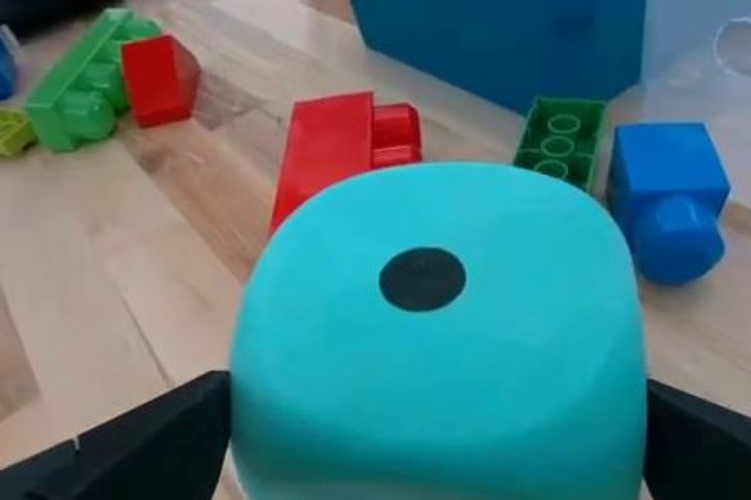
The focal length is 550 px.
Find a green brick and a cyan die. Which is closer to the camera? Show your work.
Green brick: at (561, 136), depth ≈ 22.6 cm
Cyan die: at (434, 378), depth ≈ 8.7 cm
Comparison: 8.7 < 22.6
Answer: cyan die
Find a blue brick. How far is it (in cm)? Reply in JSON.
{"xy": [667, 198], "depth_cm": 18.6}
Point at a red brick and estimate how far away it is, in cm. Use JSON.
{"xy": [343, 143], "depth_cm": 23.2}
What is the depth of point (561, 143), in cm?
22.5
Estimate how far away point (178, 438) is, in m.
0.084
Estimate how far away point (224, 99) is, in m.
0.341
